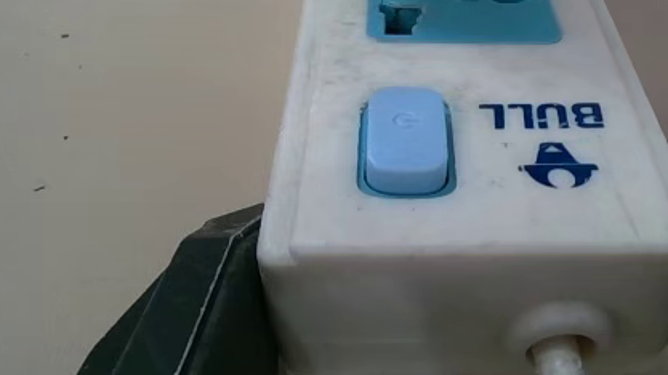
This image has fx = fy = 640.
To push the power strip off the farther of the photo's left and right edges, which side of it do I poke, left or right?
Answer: Right
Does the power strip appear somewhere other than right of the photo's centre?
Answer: No
